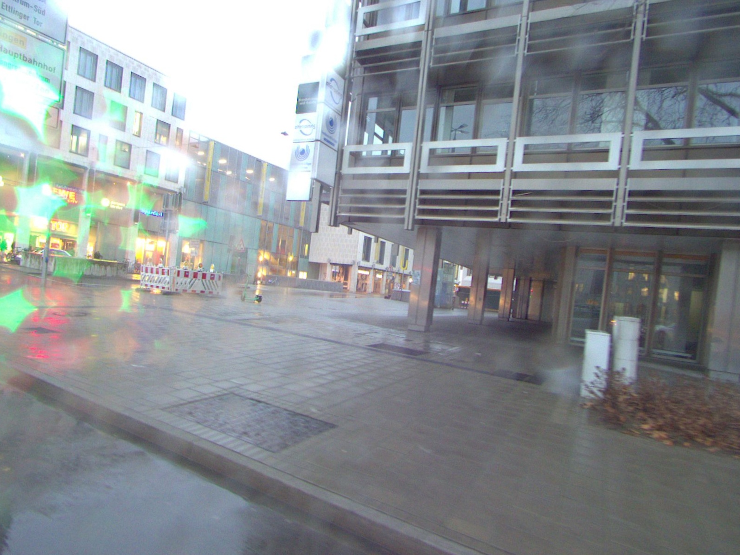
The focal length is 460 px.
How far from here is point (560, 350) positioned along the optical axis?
1273 centimetres

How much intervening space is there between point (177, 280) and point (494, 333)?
12.7 meters

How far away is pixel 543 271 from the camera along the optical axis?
29073 millimetres

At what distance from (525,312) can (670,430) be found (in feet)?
96.7

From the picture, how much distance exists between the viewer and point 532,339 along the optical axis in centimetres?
1521

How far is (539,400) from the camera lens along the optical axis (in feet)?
21.8

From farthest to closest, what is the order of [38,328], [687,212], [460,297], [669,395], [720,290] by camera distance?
1. [460,297]
2. [720,290]
3. [687,212]
4. [38,328]
5. [669,395]

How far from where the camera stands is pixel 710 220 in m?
10.7

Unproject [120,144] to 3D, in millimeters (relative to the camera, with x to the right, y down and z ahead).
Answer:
(-5932, -3031, 10687)

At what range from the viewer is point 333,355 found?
830 centimetres

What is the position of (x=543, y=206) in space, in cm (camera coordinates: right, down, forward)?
(454, -179, 1223)

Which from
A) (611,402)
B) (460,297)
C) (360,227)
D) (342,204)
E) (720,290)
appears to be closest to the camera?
(611,402)

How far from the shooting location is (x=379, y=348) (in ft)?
32.5

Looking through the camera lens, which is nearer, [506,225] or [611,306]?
[506,225]

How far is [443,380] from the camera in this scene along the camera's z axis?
7.27m

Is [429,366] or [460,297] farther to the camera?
[460,297]

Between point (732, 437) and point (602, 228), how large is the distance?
271 inches

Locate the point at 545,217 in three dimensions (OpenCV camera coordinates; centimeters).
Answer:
(458, -151, 1219)

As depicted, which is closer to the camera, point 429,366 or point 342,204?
point 429,366

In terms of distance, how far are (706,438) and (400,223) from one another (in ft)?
31.4

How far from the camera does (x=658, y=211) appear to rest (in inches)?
402

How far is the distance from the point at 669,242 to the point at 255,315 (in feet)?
37.2

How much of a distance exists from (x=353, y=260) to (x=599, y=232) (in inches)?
2512
